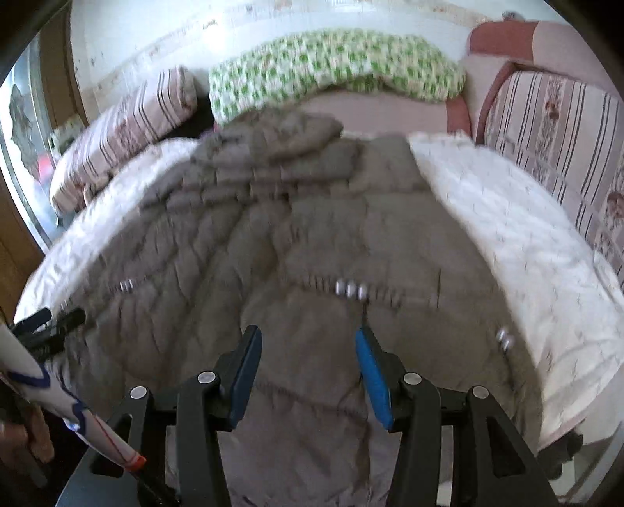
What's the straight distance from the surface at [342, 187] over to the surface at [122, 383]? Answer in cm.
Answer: Estimated: 33.8 centimetres.
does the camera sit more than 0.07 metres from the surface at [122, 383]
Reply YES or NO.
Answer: YES
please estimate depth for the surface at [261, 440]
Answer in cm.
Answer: I'd say 11.2 centimetres.
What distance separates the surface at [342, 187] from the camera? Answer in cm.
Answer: It's roughly 31.3 centimetres from the lens.
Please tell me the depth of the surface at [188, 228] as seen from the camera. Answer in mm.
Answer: Depth: 289 millimetres.
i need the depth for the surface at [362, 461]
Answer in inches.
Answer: Looks like 3.9 inches.
